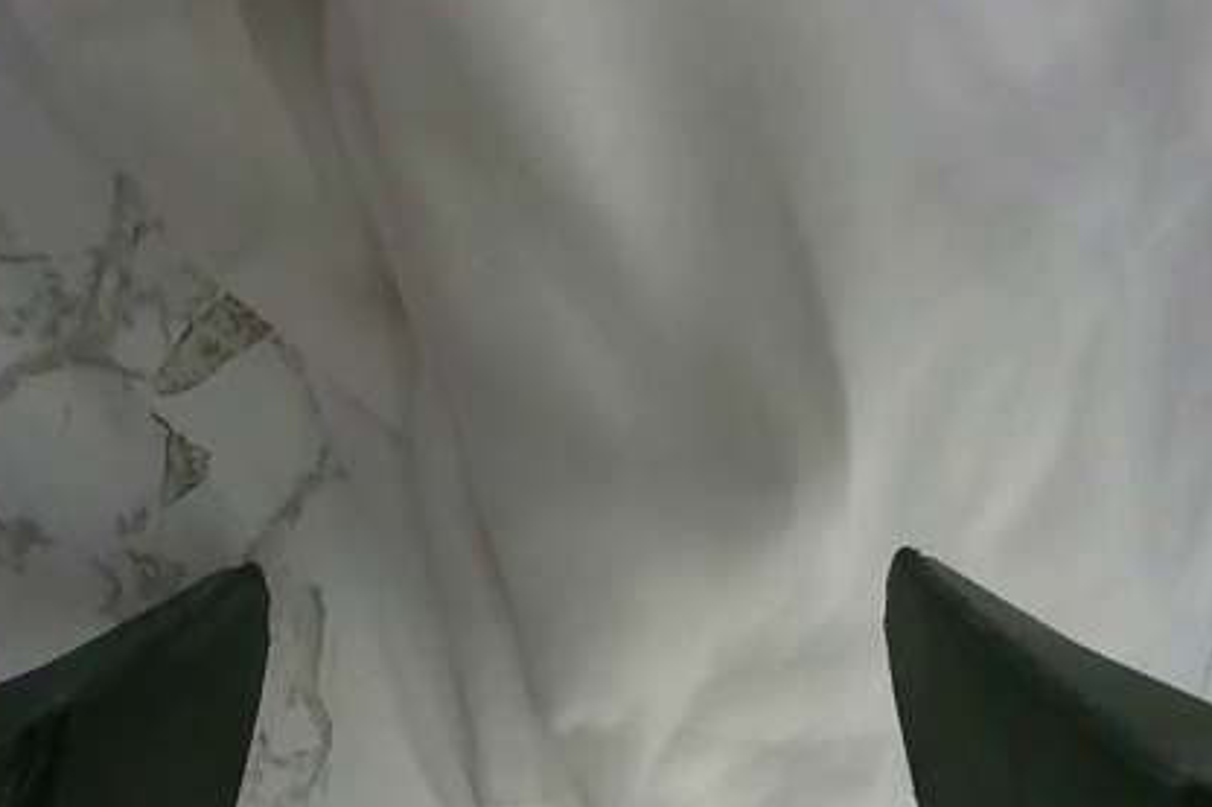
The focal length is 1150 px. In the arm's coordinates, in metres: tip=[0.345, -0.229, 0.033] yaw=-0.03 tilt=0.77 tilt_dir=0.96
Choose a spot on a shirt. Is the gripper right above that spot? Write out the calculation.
Shirt: at (595, 613)
Spot straight below the gripper: (568, 583)
Offset right in the picture ~ 0.004 m
Offset up in the picture ~ -0.005 m
Picture right, in the arm's axes = (cos(yaw), sin(yaw)) = (cos(-0.03), sin(-0.03)) = (1.000, -0.030)
Picture up, in the arm's axes = (-sin(yaw), cos(yaw)) = (0.030, 1.000)
Move = offset right * picture right + offset up * picture up = 0.004 * (1.000, -0.030) + (-0.005) * (0.030, 1.000) = (0.004, -0.005) m
Goal = tip + move = (0.345, -0.229) + (0.004, -0.005) = (0.349, -0.234) m
Length of the move = sqrt(0.004**2 + (-0.005)**2) = 0.006 m
Lined up (within 0.02 m)? 0.006 < 0.02, so yes
